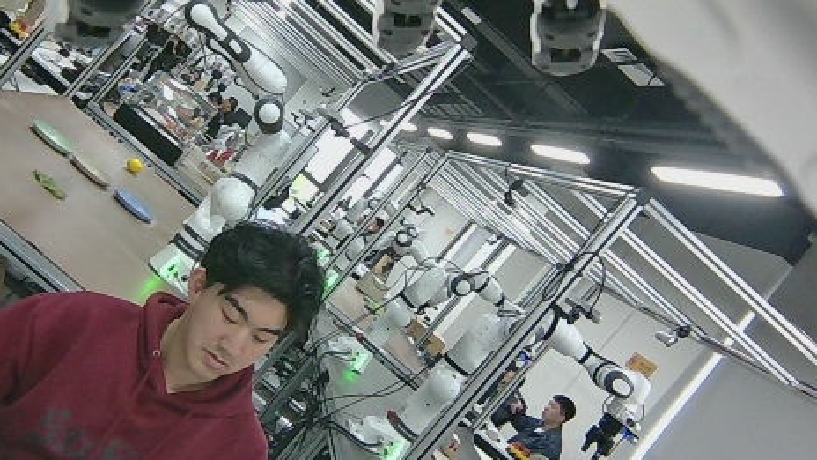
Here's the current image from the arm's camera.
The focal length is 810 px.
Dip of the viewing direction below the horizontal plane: 0 degrees
